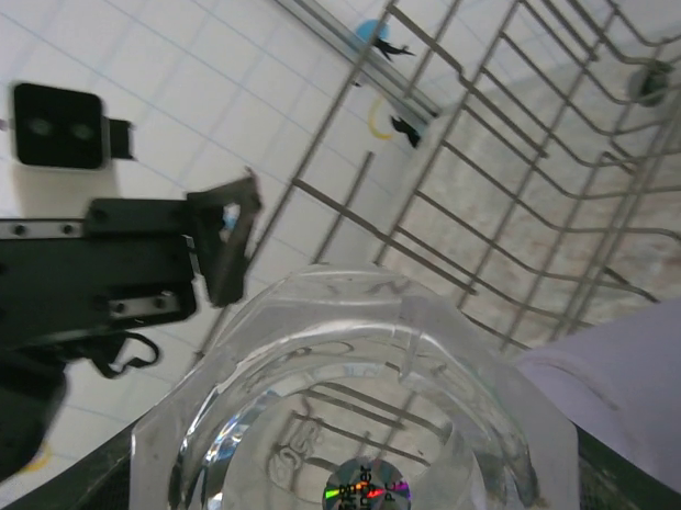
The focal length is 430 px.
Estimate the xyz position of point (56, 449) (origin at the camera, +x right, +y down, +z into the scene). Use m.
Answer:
(-0.400, 0.274, 0.599)

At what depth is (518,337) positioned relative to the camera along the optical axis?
365 millimetres

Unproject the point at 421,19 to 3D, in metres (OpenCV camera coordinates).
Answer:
(0.109, -0.318, 0.575)

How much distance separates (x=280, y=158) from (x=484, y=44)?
1.095 ft

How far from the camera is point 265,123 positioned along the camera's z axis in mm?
668

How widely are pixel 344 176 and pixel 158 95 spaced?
12.02 inches

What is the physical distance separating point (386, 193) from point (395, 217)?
13.5 centimetres

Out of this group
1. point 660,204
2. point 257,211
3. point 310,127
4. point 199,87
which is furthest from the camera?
point 310,127

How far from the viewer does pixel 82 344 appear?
25.0 centimetres

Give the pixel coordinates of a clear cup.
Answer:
(360, 432)

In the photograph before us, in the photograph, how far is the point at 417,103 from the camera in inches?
29.19

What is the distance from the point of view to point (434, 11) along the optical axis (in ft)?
1.80

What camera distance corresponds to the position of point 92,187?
0.763 ft

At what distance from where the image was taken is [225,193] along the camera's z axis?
0.21 metres

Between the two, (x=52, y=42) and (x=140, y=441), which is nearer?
(x=140, y=441)

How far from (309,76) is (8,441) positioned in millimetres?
606

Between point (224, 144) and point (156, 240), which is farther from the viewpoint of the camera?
point (224, 144)

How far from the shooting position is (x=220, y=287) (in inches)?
8.78
